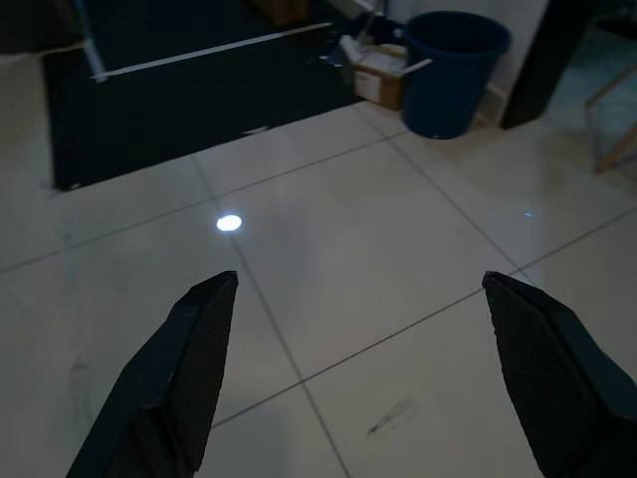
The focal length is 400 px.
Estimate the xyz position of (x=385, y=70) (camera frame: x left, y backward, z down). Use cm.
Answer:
(-21.4, -127.7, -52.0)

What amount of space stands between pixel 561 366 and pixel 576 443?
0.01 meters

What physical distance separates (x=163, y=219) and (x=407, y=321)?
651mm

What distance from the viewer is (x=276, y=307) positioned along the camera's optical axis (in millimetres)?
872

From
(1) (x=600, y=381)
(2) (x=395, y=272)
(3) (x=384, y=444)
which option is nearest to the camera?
(1) (x=600, y=381)

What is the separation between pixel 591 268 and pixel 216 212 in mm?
917

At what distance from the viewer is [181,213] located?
1.05 meters

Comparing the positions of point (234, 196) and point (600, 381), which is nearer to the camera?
point (600, 381)

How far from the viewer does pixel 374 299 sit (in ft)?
2.90

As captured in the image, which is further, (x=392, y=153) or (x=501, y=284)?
(x=392, y=153)

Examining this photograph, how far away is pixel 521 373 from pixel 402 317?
2.614 ft

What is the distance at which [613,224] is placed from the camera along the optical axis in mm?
1034

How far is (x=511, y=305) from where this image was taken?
0.09 m

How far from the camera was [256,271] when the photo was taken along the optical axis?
3.044ft

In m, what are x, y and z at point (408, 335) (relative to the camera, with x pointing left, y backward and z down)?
(-0.187, -0.834, 0.207)

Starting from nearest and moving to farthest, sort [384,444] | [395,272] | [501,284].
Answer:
[501,284] → [384,444] → [395,272]

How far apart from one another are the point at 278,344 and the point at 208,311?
0.77 metres

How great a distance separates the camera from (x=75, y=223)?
3.401ft

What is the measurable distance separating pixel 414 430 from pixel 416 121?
880mm

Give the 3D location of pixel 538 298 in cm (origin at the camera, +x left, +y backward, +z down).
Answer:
(-4.9, -8.9, 1.4)

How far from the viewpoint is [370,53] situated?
136.2 centimetres

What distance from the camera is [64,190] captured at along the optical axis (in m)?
1.12
